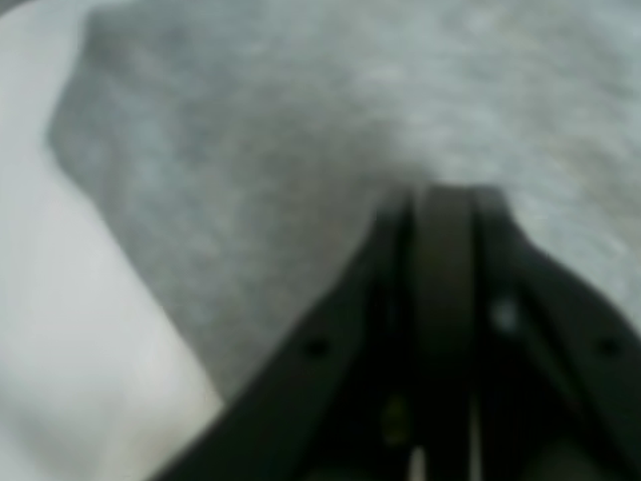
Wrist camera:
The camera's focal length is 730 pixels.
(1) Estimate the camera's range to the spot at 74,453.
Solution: About 19.5 centimetres.
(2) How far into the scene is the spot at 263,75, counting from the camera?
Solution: About 17.9 centimetres.
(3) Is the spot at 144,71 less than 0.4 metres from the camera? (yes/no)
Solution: Yes.
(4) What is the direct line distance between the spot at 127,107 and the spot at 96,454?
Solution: About 8.6 centimetres.
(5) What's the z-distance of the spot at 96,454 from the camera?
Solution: About 19.2 centimetres.
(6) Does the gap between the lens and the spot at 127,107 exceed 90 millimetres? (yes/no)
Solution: Yes.
